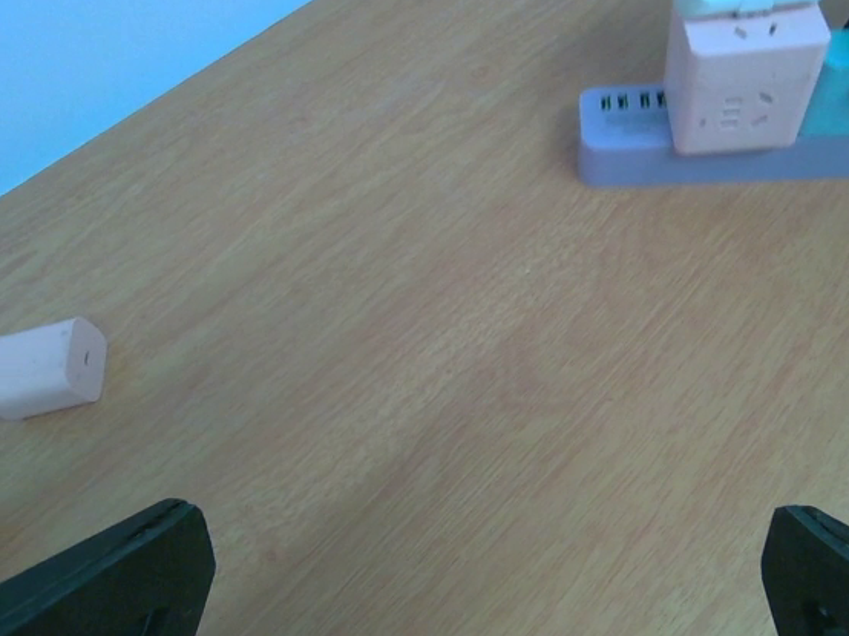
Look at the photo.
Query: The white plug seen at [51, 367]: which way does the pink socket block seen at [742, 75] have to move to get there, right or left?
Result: left
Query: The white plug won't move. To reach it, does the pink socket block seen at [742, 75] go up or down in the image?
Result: down
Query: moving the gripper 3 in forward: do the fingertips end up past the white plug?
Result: no
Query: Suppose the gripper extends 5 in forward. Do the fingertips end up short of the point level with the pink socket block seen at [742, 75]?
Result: yes
